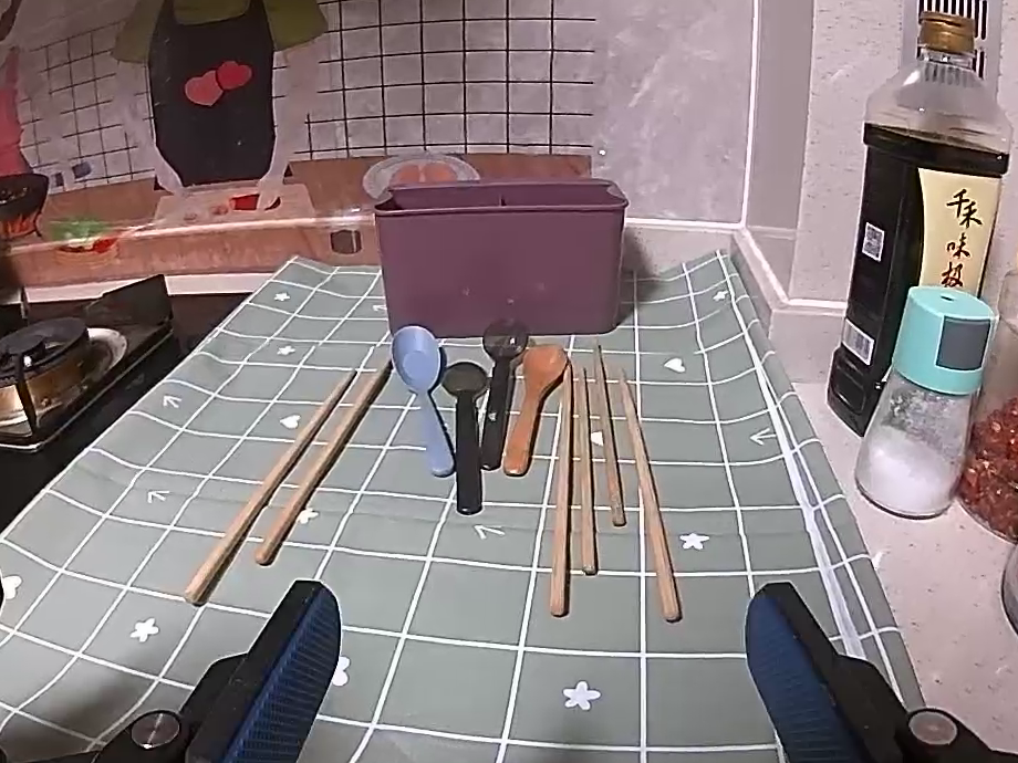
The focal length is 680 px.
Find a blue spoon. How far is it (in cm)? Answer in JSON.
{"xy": [419, 361], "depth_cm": 46.0}
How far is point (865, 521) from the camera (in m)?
0.329
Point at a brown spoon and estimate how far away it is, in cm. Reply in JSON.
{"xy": [542, 365], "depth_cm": 46.3}
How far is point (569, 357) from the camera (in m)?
0.489
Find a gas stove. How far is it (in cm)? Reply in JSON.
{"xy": [13, 415], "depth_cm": 40.6}
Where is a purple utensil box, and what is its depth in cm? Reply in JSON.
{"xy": [530, 250], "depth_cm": 49.0}
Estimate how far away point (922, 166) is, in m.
0.307
